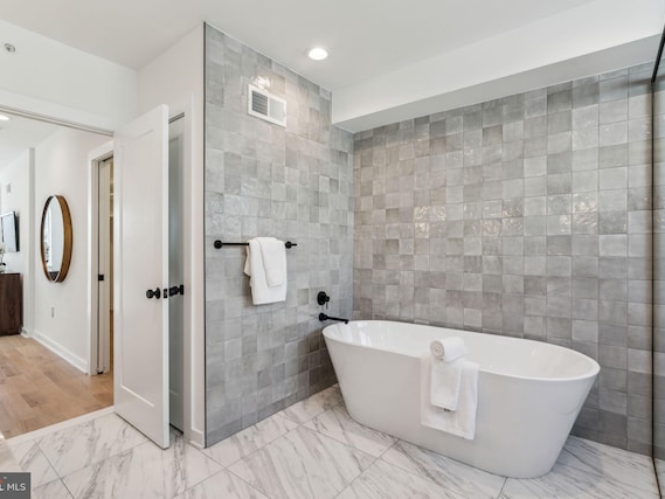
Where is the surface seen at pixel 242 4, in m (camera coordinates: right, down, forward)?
(-0.49, -1.34, 2.03)

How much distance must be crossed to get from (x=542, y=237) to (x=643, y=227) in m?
0.51

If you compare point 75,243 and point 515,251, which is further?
point 75,243

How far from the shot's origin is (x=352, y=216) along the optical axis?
3.41m

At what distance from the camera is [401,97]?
9.12ft

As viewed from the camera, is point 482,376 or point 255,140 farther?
point 255,140

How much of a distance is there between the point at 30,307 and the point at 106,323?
7.22 ft

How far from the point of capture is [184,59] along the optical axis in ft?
7.68

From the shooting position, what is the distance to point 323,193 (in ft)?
10.1

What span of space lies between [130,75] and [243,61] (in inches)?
36.6

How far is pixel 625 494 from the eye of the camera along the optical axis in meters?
1.86

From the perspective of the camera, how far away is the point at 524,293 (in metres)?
2.57

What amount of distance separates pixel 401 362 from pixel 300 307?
3.15ft

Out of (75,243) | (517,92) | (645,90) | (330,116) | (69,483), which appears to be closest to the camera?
(69,483)

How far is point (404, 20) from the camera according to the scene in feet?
7.23

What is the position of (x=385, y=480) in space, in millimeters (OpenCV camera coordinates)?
(271, 1200, 1946)

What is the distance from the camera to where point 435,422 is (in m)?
2.07

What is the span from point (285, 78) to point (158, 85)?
89cm

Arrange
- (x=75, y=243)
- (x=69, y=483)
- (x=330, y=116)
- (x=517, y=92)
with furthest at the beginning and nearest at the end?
1. (x=75, y=243)
2. (x=330, y=116)
3. (x=517, y=92)
4. (x=69, y=483)

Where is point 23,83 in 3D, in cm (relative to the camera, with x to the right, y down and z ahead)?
(-183, -98, 217)

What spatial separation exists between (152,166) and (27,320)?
4.16 meters

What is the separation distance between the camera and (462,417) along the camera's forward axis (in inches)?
78.4

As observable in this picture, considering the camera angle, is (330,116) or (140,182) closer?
(140,182)
